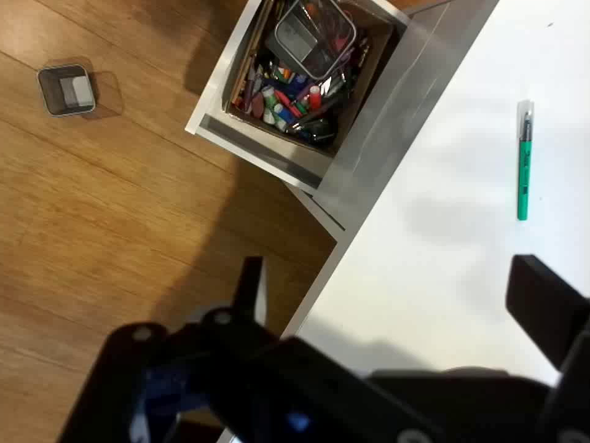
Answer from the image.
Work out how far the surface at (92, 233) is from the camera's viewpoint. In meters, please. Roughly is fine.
1.16 meters from the camera.
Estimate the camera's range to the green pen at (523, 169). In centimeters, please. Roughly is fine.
The camera is 50 centimeters from the green pen at (523, 169).
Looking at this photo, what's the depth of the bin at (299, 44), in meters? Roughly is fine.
Roughly 0.73 meters from the viewpoint.
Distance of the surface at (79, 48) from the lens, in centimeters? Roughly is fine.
It's 104 centimeters away.
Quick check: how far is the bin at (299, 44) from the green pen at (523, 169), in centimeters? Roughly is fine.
41 centimeters
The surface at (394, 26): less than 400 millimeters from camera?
No
